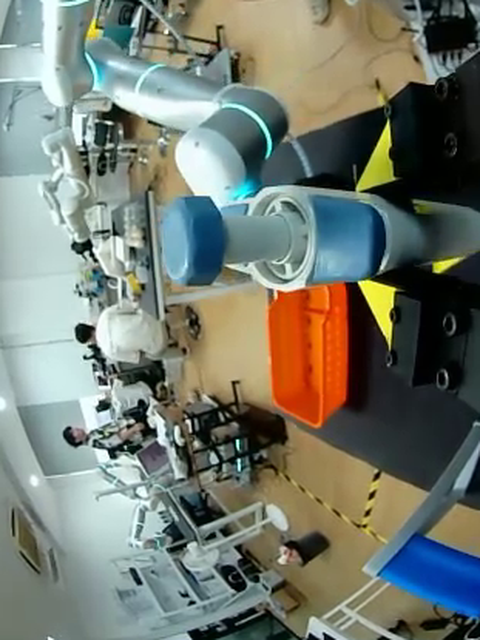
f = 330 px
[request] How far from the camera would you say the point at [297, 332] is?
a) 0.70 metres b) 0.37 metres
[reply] a)
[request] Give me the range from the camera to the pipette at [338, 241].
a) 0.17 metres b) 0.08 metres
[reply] b)
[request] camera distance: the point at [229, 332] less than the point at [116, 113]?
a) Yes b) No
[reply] a)
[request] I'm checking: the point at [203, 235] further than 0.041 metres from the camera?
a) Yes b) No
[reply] a)
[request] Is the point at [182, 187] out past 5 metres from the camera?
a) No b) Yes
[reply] a)
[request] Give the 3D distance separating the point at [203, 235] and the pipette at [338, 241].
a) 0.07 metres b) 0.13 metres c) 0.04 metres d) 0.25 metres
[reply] c)
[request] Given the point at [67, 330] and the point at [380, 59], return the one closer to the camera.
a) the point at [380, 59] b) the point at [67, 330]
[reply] a)
